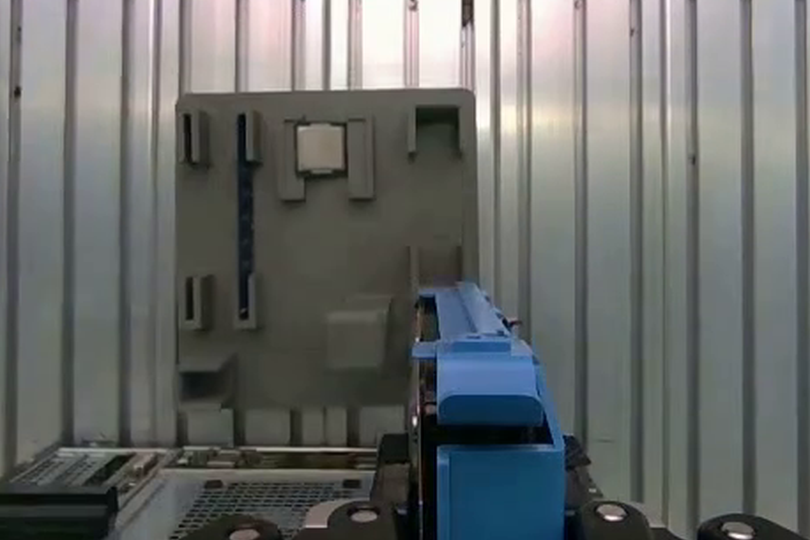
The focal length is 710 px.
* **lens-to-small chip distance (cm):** 47.8
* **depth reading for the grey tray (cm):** 48.4
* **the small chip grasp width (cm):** 3.2
